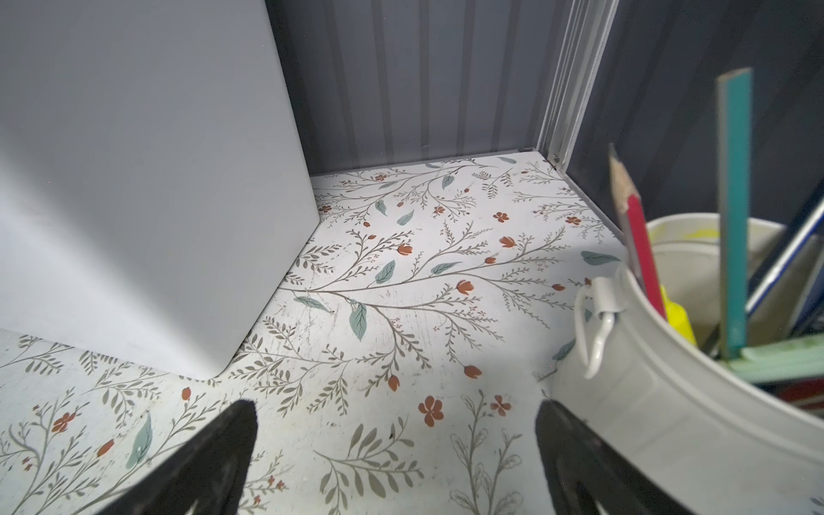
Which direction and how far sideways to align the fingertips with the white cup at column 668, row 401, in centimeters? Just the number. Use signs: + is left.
-9.9
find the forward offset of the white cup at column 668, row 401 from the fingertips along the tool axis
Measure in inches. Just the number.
0.3
